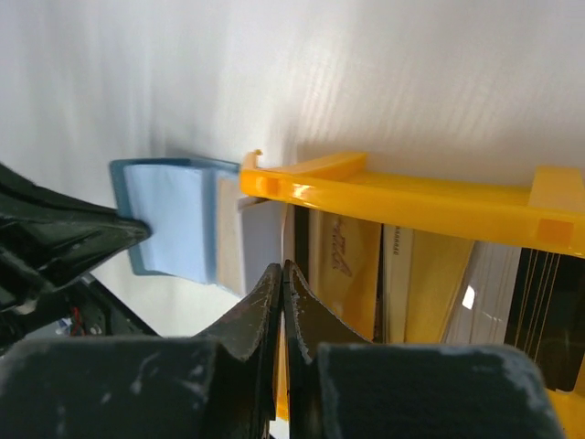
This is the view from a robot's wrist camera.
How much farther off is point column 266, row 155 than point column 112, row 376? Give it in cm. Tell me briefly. Close to 20.9 centimetres.
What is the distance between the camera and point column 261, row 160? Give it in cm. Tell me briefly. 24.3 centimetres.
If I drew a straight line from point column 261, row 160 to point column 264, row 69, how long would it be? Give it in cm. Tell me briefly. Roughly 5.8 centimetres.
